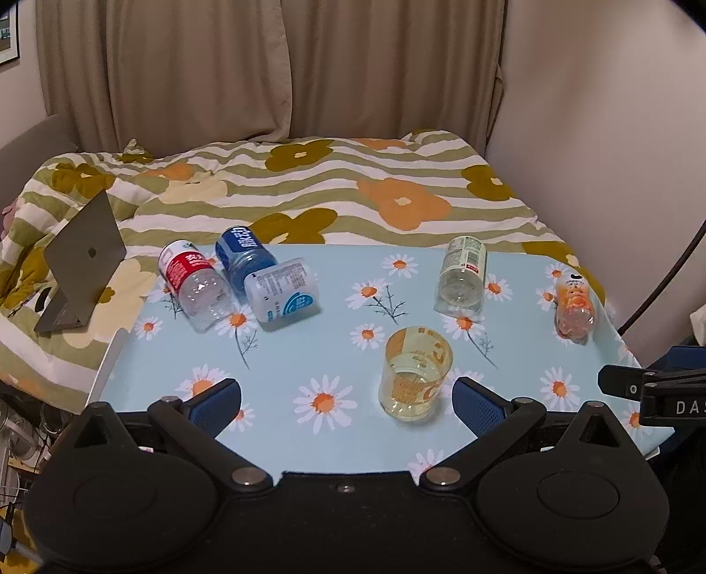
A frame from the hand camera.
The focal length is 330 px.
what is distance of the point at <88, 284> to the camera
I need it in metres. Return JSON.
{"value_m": 0.573}
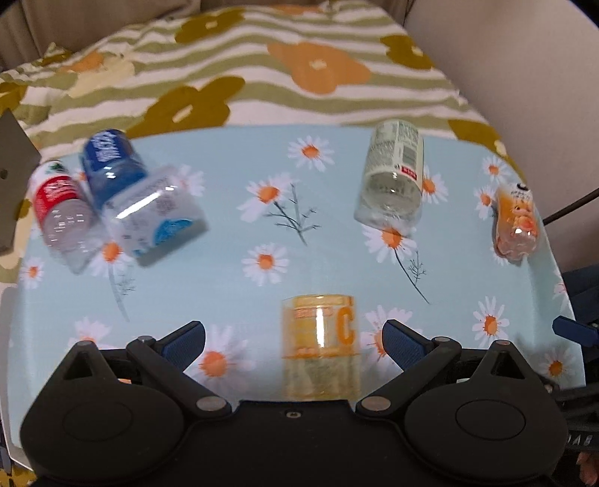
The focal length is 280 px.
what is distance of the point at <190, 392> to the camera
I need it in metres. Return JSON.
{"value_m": 0.065}
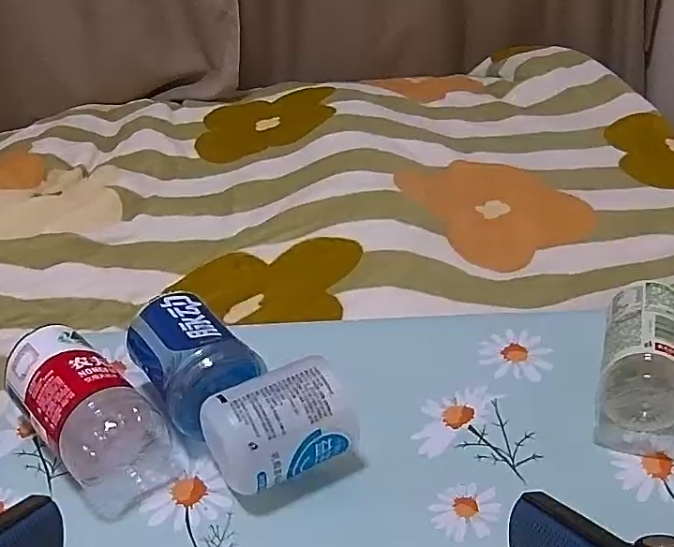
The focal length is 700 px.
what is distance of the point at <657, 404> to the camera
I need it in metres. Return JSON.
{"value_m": 0.378}
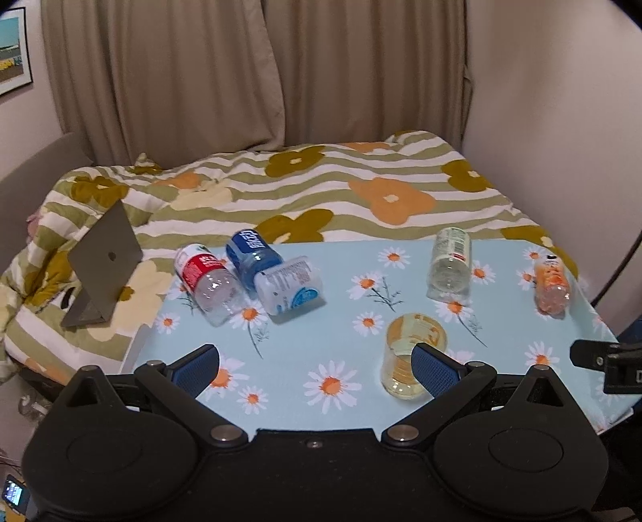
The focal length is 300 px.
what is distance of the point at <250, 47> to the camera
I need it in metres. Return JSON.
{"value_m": 0.956}
